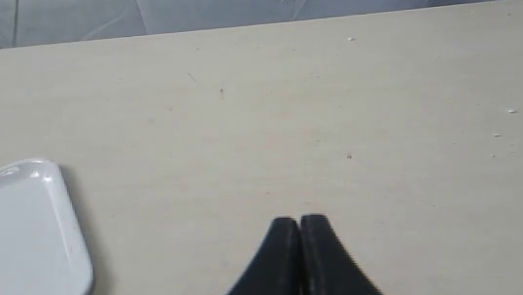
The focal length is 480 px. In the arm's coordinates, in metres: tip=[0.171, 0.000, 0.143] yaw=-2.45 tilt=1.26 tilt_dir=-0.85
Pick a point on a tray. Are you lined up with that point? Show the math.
Tray: at (44, 232)
Where the gripper would land if it went straight down: below the picture
Error right in the picture ≈ -0.199 m
Error up in the picture ≈ 0.162 m
Picture right, in the arm's axes = (cos(yaw), sin(yaw)) = (cos(-2.45), sin(-2.45)) = (-0.770, -0.638)
Picture up, in the arm's axes = (-sin(yaw), cos(yaw)) = (0.638, -0.770)
Move = error right × picture right + error up × picture up = -0.199 × (-0.770, -0.638) + 0.162 × (0.638, -0.770) = (0.257, 0.002) m
Goal = tip + move = (0.171, 0.000) + (0.257, 0.002) = (0.428, 0.002) m
Distance to move = √(0.257² + 0.002²) = 0.257 m
Lined up (within 0.02 m)? 0.257 ≥ 0.02, so no
